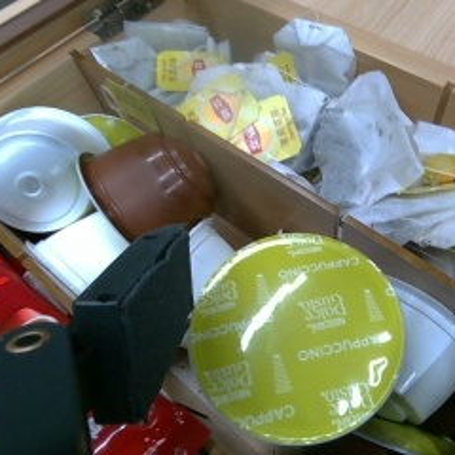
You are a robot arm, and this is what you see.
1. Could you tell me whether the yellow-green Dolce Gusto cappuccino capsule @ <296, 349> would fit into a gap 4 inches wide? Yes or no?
Yes.
